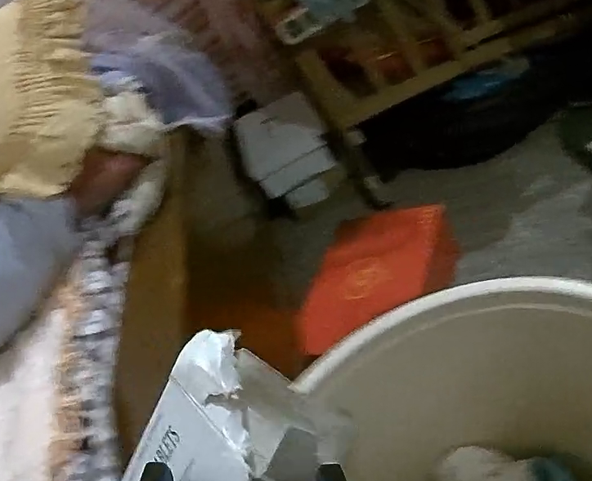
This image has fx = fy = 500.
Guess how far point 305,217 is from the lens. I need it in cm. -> 119 cm
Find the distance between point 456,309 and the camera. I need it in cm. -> 26 cm
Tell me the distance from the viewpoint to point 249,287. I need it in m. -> 0.67 m
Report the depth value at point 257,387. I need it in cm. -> 12 cm
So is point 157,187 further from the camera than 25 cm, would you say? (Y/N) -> Y
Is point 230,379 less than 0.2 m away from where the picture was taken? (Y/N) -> Y
